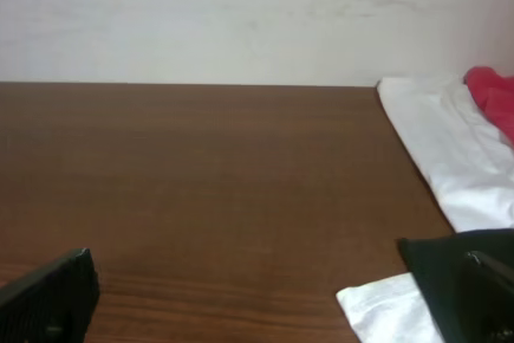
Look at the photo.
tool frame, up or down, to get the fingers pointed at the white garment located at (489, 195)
Down.

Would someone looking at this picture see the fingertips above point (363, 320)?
Yes.

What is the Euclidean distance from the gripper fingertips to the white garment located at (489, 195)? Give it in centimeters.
Approx. 34.1 cm.

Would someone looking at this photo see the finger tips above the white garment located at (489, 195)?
No.

